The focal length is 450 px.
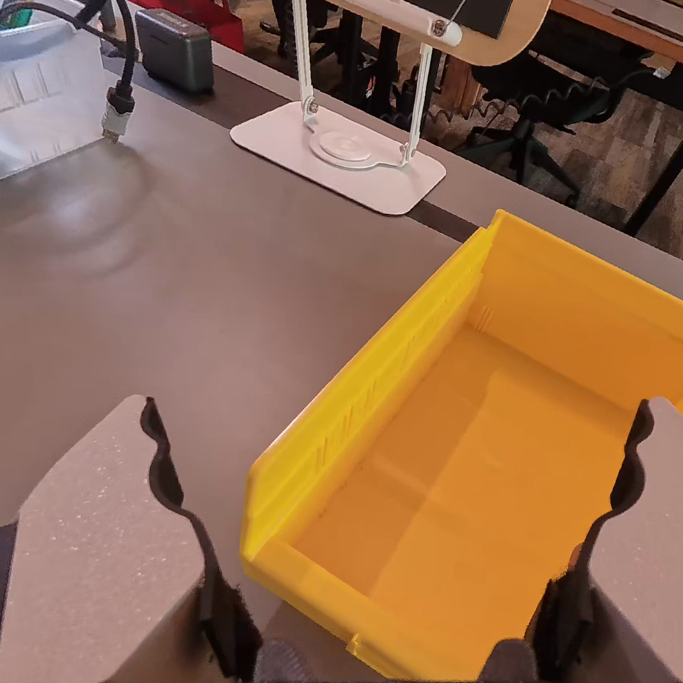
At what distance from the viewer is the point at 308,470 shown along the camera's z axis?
21.8cm

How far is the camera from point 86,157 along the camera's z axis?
503mm

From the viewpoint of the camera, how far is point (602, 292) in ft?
1.06

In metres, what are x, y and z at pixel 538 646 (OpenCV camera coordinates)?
(0.111, 0.171, 0.216)

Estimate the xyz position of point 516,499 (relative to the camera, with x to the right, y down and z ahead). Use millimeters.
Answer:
(123, 111, 284)

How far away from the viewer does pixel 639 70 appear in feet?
4.37

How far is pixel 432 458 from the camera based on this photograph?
30.2 centimetres

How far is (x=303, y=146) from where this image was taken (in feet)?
1.91

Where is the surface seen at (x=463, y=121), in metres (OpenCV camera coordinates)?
(0.727, -1.179, 2.659)

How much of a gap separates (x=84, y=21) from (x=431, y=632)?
1.713ft

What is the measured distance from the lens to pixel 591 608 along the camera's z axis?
0.06 m

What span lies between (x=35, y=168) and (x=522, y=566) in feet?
1.72

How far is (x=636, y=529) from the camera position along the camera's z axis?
67 millimetres

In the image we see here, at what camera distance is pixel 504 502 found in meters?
0.28
